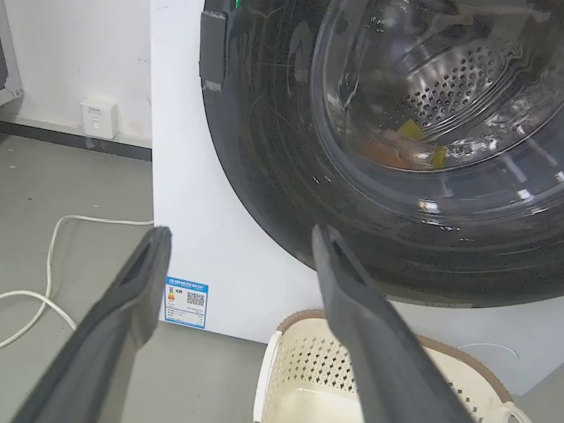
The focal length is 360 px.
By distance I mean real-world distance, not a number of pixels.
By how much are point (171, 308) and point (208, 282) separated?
0.101 meters

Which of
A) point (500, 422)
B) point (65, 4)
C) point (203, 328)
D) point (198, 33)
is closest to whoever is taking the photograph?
point (198, 33)

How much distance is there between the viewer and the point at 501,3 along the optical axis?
1.086ft

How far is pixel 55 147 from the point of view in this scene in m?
1.027

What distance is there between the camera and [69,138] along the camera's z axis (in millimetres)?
1030

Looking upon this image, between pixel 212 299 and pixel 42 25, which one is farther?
pixel 42 25

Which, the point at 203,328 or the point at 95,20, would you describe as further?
the point at 95,20

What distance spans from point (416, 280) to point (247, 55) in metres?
0.299

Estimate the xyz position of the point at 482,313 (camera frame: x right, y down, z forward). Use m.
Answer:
(0.264, 0.136, 0.493)

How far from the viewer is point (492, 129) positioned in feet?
1.296

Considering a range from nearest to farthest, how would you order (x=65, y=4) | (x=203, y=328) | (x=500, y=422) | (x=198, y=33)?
(x=198, y=33) < (x=500, y=422) < (x=203, y=328) < (x=65, y=4)

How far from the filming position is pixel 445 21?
34.4cm

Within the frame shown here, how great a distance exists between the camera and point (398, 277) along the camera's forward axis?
41.5cm

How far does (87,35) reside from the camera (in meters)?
0.867

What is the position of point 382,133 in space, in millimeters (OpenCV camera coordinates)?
(110, -86, 406)

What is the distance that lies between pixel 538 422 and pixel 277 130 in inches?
25.55

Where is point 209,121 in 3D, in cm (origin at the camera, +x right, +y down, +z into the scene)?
(-7.0, -8.6, 33.9)

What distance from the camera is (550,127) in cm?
38.2

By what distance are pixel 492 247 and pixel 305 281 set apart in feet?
0.725

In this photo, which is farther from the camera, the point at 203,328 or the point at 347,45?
the point at 203,328

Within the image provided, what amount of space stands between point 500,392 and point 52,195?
3.169ft

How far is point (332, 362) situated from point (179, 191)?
1.130ft

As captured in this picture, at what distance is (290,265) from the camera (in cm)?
47.6
